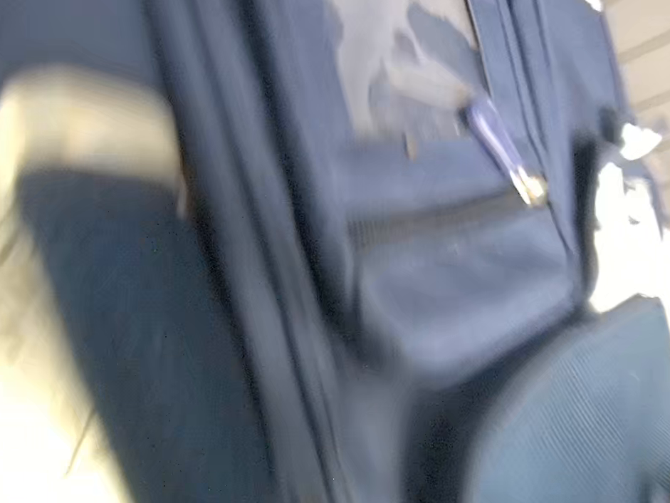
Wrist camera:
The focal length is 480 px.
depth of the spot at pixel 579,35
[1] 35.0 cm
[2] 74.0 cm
[1]
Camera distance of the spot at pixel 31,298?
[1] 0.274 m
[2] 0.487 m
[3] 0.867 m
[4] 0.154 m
[4]
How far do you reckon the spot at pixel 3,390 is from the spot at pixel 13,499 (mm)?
30 mm
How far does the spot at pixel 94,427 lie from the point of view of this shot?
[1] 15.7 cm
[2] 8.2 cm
[1]
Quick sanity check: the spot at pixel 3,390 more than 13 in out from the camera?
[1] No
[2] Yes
[1]
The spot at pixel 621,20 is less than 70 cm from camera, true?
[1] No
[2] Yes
[2]
